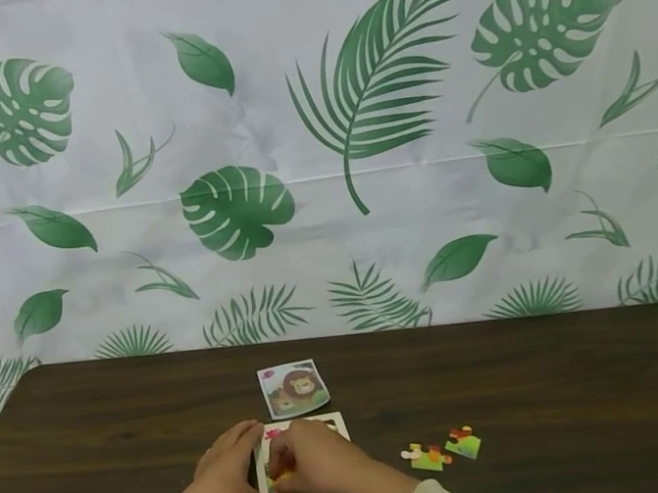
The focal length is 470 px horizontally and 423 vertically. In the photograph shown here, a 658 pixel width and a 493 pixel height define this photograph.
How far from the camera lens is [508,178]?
2.122 ft

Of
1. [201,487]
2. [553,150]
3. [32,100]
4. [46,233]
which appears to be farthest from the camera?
[553,150]

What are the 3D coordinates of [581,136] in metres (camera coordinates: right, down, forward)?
(0.302, -0.150, 0.635)

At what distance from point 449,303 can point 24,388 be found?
63.5cm

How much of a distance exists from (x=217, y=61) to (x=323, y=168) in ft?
0.62

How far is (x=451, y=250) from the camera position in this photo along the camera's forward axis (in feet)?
2.25

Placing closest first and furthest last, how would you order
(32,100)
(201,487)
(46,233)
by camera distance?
(201,487), (32,100), (46,233)

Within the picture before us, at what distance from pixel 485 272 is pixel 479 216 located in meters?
0.10

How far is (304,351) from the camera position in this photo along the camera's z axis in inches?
27.47

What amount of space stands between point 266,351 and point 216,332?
8.2 cm

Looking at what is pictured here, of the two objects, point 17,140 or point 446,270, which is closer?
point 17,140

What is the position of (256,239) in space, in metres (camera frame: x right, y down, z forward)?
(-0.100, -0.010, 0.630)

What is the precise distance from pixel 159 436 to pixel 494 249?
0.52m

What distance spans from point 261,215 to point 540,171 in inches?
14.09

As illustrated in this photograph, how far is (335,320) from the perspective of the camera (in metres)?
0.71

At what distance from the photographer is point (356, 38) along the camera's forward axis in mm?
523

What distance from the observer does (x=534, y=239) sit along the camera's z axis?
0.70 meters

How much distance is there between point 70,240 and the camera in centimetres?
58.0

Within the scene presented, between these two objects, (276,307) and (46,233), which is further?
(276,307)

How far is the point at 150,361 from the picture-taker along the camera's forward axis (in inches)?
26.69

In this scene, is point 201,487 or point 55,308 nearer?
point 201,487

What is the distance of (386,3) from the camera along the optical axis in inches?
20.11

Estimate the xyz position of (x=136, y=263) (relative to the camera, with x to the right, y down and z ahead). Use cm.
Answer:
(-26.5, 2.6, 61.2)
